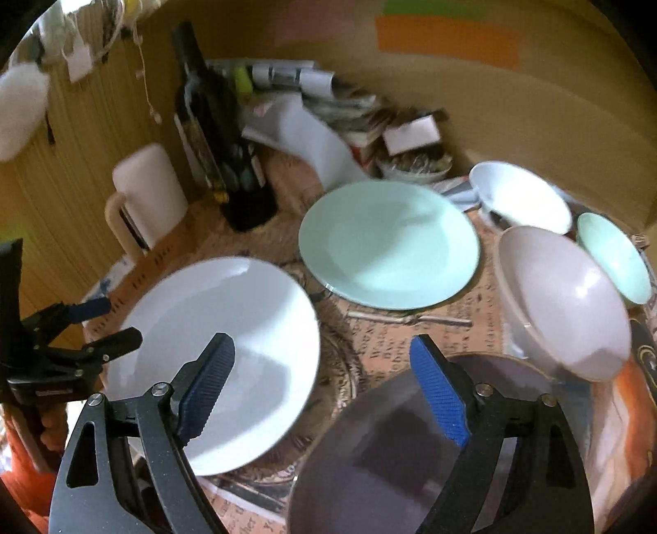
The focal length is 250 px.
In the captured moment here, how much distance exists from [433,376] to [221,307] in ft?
0.607

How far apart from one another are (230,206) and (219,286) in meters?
0.115

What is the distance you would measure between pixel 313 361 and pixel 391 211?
20.0 centimetres

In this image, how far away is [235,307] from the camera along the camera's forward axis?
8.36 inches

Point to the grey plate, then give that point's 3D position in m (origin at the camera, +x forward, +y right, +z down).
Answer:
(394, 463), at (0.110, 0.042, 0.110)

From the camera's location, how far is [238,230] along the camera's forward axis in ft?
1.029

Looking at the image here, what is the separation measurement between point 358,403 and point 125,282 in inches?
11.50

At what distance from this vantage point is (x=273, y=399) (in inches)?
5.84

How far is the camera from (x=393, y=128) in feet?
0.900

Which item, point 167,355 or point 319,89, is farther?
point 319,89

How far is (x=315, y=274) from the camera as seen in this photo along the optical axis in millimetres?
216

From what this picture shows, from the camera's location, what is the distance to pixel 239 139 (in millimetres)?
245

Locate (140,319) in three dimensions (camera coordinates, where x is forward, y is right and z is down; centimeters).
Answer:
(19.9, -17.5, 4.6)

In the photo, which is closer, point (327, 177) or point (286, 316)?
point (286, 316)

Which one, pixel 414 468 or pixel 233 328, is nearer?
pixel 414 468

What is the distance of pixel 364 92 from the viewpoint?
30.0 centimetres

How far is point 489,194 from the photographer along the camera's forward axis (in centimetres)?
27.0

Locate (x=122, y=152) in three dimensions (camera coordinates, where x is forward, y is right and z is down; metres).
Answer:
(0.232, -0.265, -0.161)
